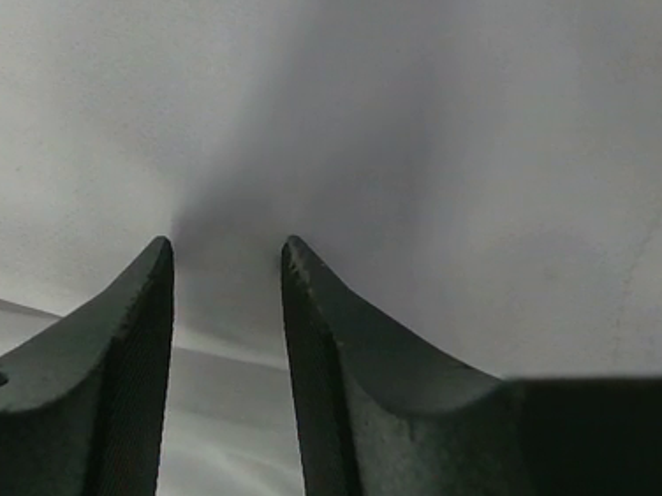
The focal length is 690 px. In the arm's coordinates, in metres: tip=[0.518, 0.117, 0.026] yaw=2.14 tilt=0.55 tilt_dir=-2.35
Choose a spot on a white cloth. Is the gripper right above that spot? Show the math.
White cloth: at (7, 34)
Where the gripper would land: (229, 251)
Error right in the picture ≈ -0.046 m
Error up in the picture ≈ 0.047 m
Picture right, in the arm's axes = (cos(yaw), sin(yaw)) = (cos(2.14), sin(2.14)) = (-0.539, 0.842)
Picture up, in the arm's axes = (-sin(yaw), cos(yaw)) = (-0.842, -0.539)
Move = error right * picture right + error up * picture up = -0.046 * (-0.539, 0.842) + 0.047 * (-0.842, -0.539) = (-0.015, -0.064) m
New position = tip + move = (0.518, 0.117) + (-0.015, -0.064) = (0.503, 0.053) m
Length of the move = sqrt((-0.015)^2 + (-0.064)^2) = 0.066 m
Lined up (within 0.02 m)? 0.066 >= 0.02, so no
